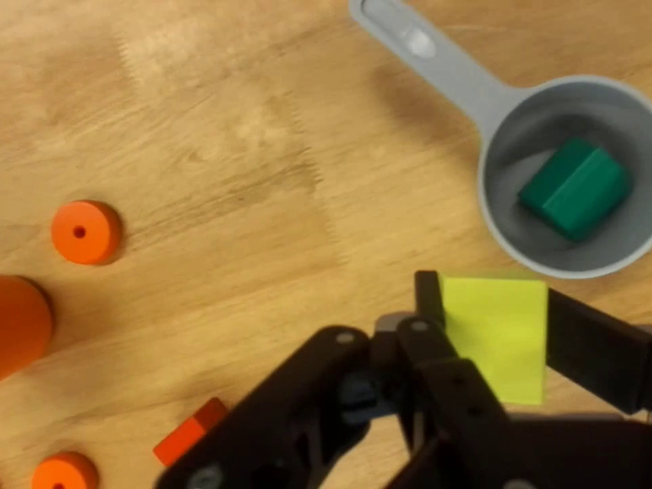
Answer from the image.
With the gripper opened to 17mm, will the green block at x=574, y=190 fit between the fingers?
No.
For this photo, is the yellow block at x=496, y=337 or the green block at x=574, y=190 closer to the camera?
The yellow block.
